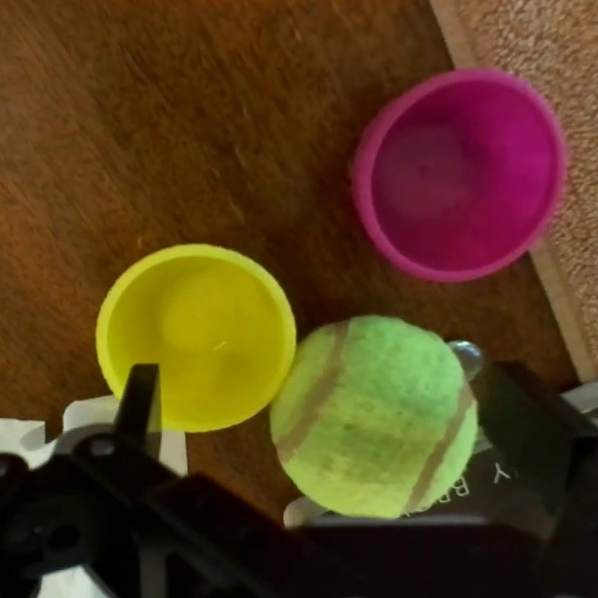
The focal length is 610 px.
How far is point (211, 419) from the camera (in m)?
0.191
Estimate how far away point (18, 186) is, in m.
0.197
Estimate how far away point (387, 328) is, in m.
0.181
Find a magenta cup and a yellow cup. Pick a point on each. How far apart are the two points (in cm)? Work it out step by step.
Magenta cup: at (460, 175), depth ≈ 20.1 cm
Yellow cup: at (209, 324), depth ≈ 21.2 cm
Gap across the image ≈ 9.7 cm
Depth gap = 21.2 − 20.1 = 1.1 cm
Total distance = √(gap across the image² + depth gap²) = √(9.7² + 1.1²) = 9.8 cm
